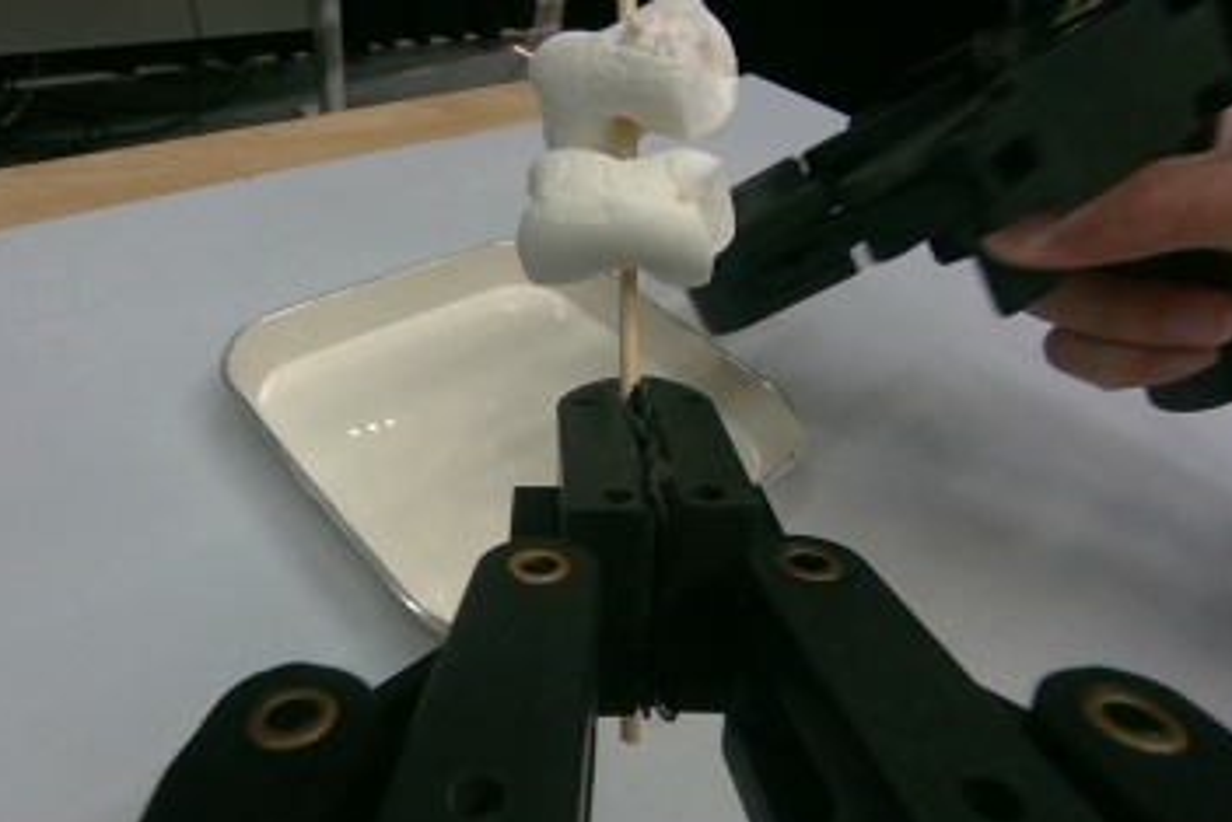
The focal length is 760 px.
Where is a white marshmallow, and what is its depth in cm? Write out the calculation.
Pixel: (621, 215)
Edges: (624, 162), (624, 267)
Apparent span = 267 − 162 = 105 px
Actual span ≈ 1.4 cm
Depth = focal length × actual span ÷ apparent span = 760 × 1.4 ÷ 105 = 10.1 cm
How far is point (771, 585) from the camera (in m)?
0.069
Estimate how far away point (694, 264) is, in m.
0.099
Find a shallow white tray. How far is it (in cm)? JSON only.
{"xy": [404, 376], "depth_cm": 27.0}
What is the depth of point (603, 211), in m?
0.097
